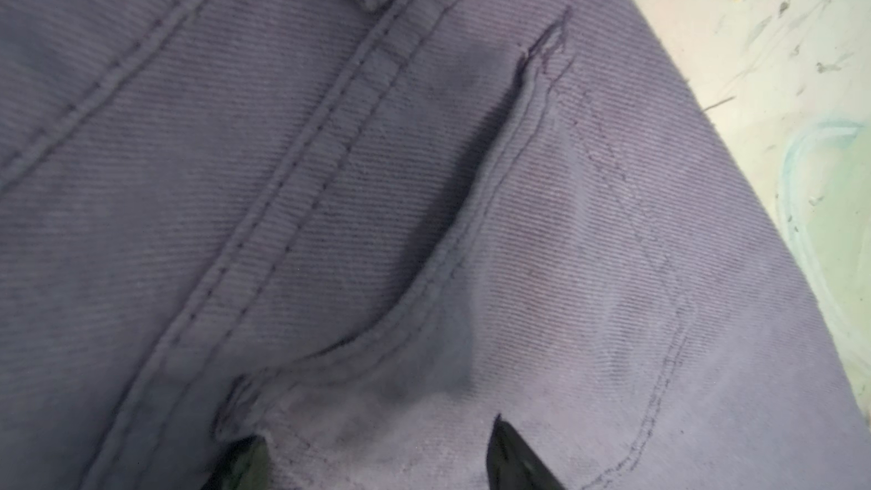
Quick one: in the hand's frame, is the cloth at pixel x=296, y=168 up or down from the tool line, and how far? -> Shift 5.8 cm up to line up.
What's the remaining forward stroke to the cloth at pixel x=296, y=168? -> It's 1.3 cm.
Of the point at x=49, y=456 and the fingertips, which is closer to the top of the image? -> The fingertips are closer to the top edge than the point at x=49, y=456.
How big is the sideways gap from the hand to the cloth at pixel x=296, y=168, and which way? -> 1.9 cm to the left, roughly.
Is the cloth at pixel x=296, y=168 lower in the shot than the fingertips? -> No.
